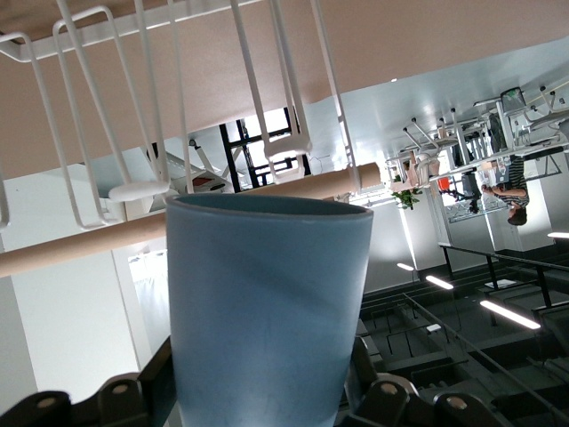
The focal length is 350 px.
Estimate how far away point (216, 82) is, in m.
0.406
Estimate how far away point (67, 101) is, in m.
0.364
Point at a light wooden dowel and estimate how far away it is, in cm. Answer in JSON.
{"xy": [324, 186], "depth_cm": 18.8}
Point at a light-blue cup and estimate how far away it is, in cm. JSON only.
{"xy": [268, 270], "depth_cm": 10.0}
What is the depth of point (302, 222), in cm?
9.7
